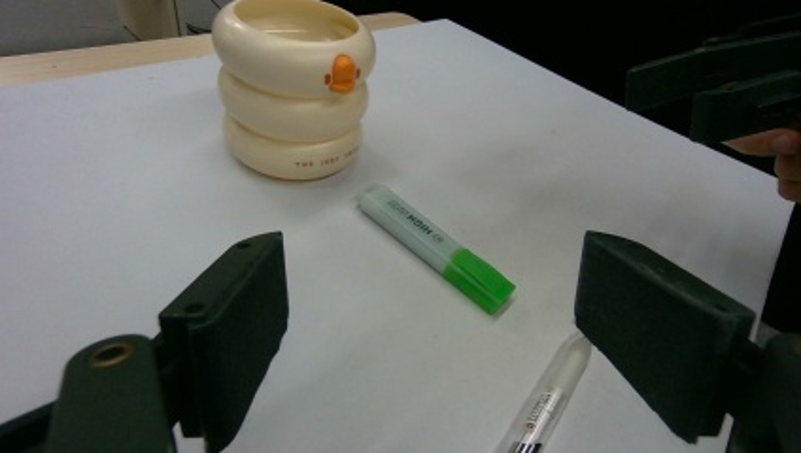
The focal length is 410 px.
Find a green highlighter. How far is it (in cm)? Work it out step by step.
Location: (454, 261)
Opposite edges: (367, 189), (504, 301)
Size in pixels = √((504 − 367)² + (301 − 189)²) = 177 px
True size ≈ 11.7 cm
Depth = focal length × true size ÷ size in pixels = 410 × 11.7 ÷ 177 = 27.1 cm
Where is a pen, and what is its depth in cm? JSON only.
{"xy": [529, 431], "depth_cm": 20.0}
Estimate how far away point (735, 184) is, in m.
0.434
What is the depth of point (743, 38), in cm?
23.2
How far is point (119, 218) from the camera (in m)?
0.243
